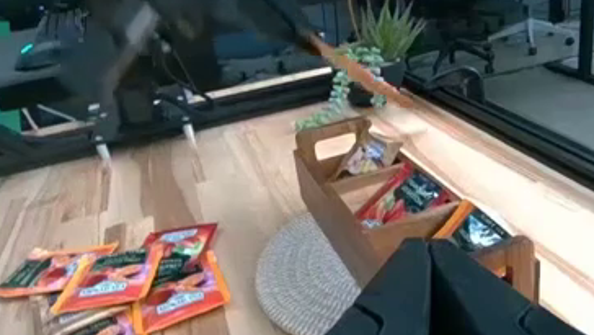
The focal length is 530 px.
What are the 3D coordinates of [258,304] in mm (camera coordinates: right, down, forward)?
(-26, 97, 381)

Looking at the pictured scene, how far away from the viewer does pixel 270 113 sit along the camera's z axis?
77.2 cm

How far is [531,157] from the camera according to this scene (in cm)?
50.1

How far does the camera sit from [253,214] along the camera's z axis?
50.4 centimetres

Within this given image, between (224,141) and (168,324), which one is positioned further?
(224,141)

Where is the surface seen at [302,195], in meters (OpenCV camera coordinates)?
(0.007, 0.025, 0.479)

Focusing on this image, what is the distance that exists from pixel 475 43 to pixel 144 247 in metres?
3.402

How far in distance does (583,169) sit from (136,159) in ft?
1.705

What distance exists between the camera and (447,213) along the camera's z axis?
341 mm

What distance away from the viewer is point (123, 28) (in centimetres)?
28.5

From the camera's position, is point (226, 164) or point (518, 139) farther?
point (226, 164)

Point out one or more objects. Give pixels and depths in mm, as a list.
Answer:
- round pale woven mat (301, 273): 395 mm

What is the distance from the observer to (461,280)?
8.0cm

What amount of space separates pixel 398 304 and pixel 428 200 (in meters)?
0.302

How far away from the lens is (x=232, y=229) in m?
0.486

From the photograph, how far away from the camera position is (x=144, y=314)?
0.389 m

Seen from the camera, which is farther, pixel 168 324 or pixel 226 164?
pixel 226 164

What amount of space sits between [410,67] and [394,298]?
2.428ft
